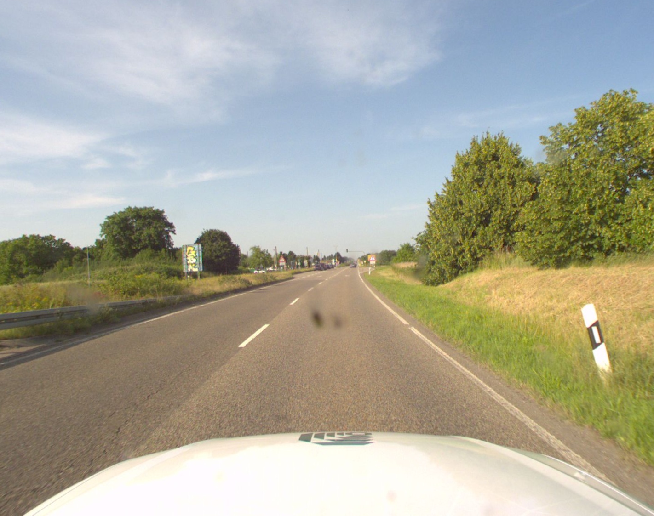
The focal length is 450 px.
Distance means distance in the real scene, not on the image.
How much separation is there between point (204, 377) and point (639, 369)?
16.9ft

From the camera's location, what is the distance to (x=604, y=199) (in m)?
12.4

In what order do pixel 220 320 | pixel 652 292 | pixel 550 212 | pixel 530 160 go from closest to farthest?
pixel 652 292 → pixel 220 320 → pixel 550 212 → pixel 530 160

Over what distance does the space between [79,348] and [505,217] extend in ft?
70.2

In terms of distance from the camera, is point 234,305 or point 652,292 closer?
point 652,292

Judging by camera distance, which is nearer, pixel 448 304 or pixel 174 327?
pixel 174 327

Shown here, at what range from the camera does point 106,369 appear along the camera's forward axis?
6687 millimetres

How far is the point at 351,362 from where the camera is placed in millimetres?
6795

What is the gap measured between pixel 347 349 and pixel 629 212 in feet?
30.4

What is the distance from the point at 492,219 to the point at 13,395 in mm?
22673

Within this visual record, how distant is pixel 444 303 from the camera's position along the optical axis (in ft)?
47.3

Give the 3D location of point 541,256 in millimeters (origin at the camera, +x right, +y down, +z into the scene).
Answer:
(7412, -32, 15373)

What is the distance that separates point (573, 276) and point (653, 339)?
5372 mm

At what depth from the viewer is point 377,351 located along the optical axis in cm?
767

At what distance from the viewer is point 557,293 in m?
10.4

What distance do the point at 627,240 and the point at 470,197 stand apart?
13.9m

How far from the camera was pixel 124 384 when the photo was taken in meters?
5.77

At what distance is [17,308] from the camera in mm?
10592

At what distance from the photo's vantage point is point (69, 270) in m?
78.9

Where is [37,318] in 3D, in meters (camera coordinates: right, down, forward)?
(-6.24, 1.30, 9.65)

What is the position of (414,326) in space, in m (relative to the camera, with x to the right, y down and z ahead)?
(2.06, 1.61, 10.50)

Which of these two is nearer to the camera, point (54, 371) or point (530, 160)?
point (54, 371)

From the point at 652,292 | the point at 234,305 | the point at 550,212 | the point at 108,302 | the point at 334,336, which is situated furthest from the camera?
the point at 234,305
